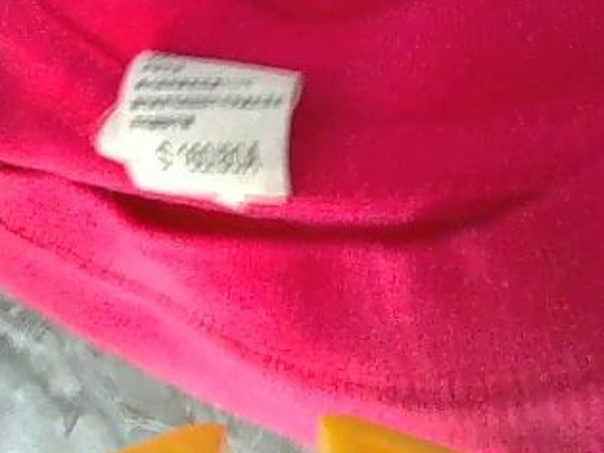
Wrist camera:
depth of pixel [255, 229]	0.111 metres
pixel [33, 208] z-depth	0.123 metres
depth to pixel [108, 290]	0.132 metres
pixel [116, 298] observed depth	0.133 metres
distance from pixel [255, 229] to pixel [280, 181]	0.012 metres
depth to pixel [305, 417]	0.123 metres
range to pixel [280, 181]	0.102 metres
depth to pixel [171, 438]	0.087 metres
